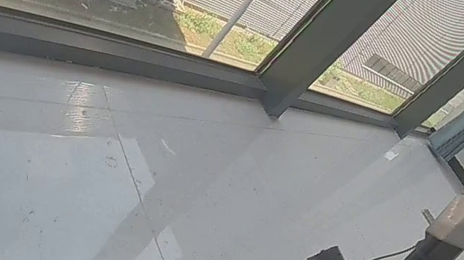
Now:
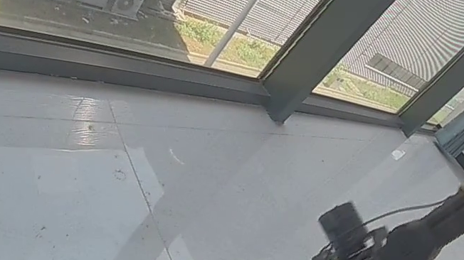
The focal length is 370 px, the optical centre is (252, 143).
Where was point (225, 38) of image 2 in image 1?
[224, 30]
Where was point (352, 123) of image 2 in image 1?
[347, 121]
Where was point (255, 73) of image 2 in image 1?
[252, 67]
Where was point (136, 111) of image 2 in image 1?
[131, 99]
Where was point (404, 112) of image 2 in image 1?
[399, 114]
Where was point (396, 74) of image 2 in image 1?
[393, 75]
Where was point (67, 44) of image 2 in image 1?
[65, 29]
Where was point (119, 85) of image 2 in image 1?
[115, 73]
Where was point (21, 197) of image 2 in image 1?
[11, 181]
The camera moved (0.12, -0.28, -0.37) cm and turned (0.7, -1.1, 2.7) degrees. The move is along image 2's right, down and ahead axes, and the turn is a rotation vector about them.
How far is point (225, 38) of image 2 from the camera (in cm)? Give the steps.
In image 1: (224, 30)
Lens distortion: small
With the camera's turn undone = (224, 30) rotated by (-0.7, 1.1, -2.7) degrees = (226, 36)
Shift in y = 36 − 38 = -2 px, too small to triangulate
Estimated depth ≈ 113.9 cm
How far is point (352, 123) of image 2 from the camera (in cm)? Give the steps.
In image 1: (347, 121)
Lens distortion: small
With the camera's turn undone = (347, 121) rotated by (-0.7, 1.1, -2.7) degrees = (353, 121)
Shift in y = 121 − 123 = -2 px, too small to triangulate
Estimated depth ≈ 194.3 cm
